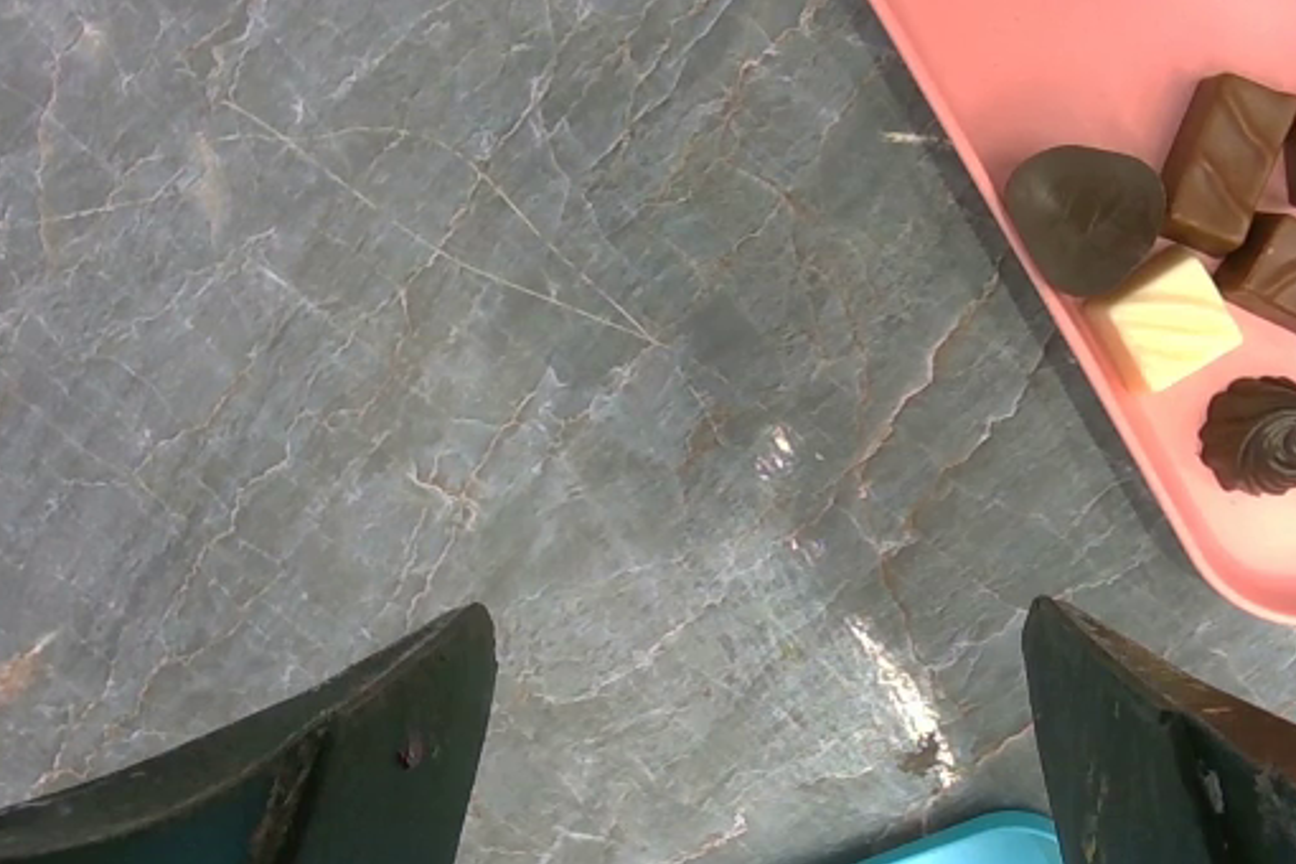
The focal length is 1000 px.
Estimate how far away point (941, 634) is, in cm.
26.2
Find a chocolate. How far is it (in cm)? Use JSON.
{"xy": [1086, 207], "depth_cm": 21.4}
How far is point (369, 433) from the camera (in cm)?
26.8
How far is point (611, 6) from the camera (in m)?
0.238
